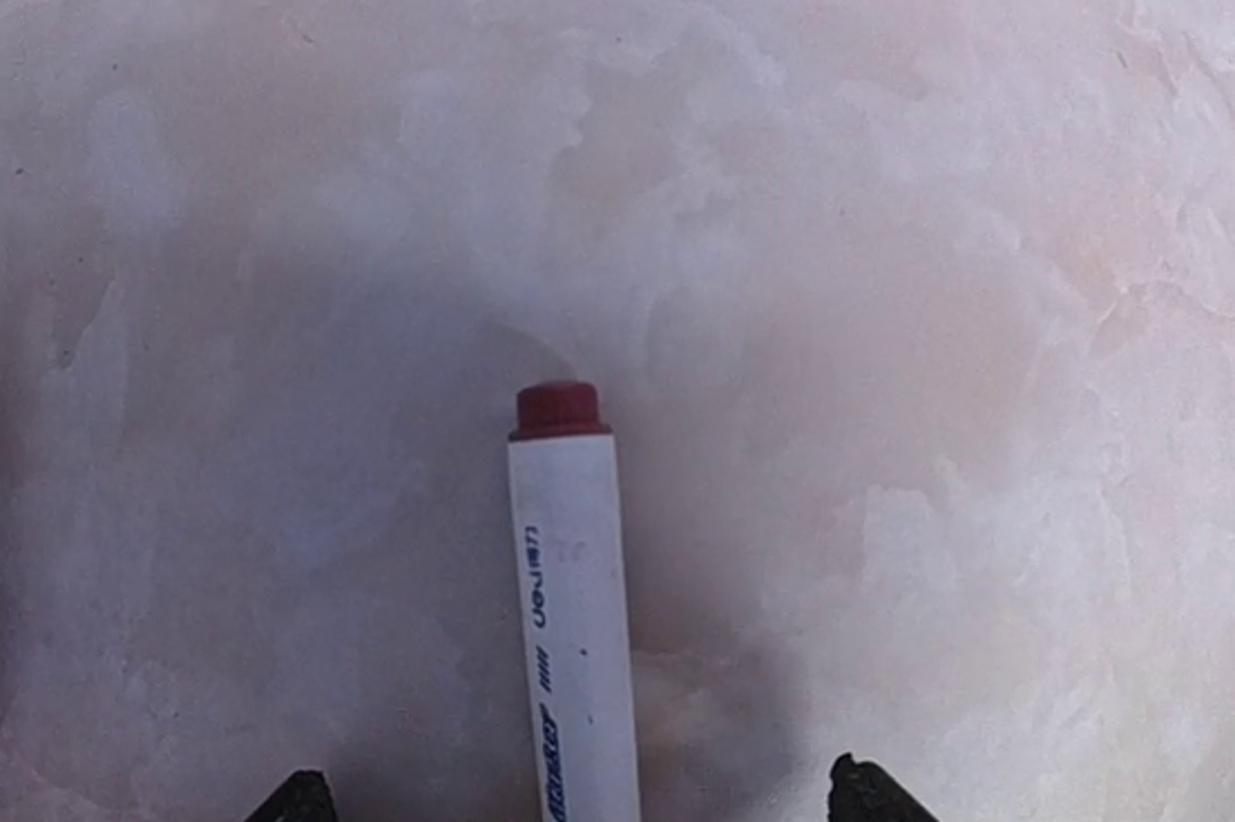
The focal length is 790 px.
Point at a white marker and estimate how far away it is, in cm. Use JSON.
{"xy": [561, 447], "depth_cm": 9.1}
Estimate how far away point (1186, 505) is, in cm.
11.4
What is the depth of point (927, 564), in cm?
10.7
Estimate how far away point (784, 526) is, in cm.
10.5
